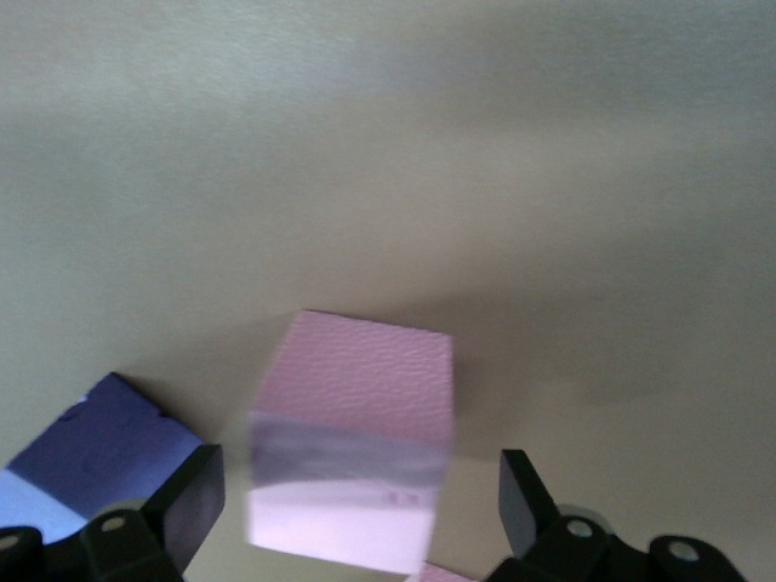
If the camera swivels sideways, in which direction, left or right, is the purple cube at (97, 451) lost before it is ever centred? right
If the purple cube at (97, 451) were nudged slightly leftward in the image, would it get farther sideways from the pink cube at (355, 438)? yes
